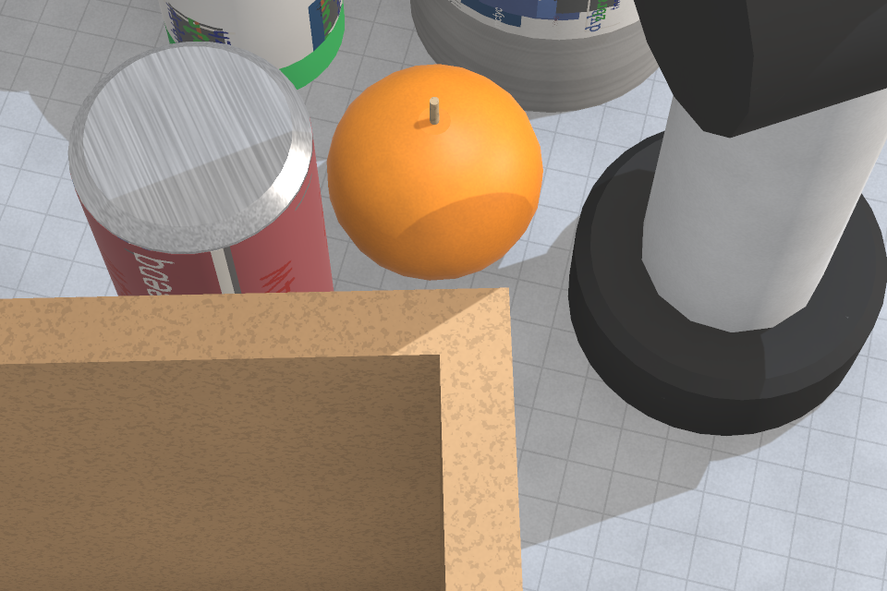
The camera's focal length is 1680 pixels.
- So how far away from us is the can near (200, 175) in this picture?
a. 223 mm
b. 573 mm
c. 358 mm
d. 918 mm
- c
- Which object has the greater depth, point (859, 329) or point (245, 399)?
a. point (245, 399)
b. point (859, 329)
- b
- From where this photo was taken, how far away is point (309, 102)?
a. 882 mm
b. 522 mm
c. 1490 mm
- b
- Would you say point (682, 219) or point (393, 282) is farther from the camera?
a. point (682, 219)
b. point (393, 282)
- b
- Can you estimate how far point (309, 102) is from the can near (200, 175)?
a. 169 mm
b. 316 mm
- a
